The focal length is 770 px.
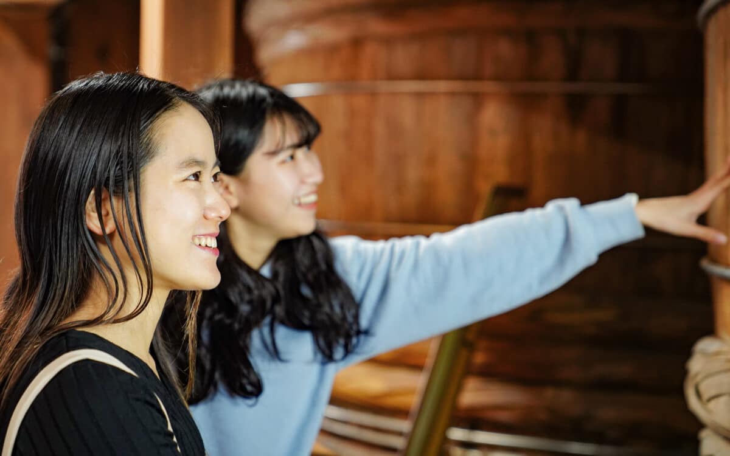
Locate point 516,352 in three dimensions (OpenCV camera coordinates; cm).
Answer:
(58, 47, 290)

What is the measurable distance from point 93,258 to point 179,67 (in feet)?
3.78

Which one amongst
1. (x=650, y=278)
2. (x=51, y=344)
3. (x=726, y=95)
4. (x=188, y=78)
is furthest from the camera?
(x=650, y=278)

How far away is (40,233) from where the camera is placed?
3.16 feet

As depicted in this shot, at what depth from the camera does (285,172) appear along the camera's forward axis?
1551mm

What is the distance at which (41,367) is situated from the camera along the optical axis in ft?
2.83

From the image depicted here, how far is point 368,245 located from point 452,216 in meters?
1.28

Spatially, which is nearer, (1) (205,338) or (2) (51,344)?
(2) (51,344)

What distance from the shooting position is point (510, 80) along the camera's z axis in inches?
112

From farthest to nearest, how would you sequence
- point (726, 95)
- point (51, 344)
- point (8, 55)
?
point (8, 55)
point (726, 95)
point (51, 344)

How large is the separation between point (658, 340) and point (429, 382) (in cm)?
111

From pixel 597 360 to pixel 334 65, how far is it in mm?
1564

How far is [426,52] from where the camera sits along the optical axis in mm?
2969

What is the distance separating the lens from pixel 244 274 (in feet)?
5.13

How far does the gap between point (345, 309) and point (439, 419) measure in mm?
678

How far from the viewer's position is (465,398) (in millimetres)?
2885

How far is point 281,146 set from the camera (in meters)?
1.55

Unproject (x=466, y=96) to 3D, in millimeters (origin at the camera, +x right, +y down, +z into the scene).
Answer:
(388, -501, 2914)

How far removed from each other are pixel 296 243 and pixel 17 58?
11.9ft

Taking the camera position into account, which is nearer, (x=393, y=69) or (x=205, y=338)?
(x=205, y=338)

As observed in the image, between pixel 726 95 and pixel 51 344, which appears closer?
pixel 51 344

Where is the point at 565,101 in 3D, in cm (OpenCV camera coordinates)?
(74, -47, 281)

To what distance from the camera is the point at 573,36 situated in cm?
279
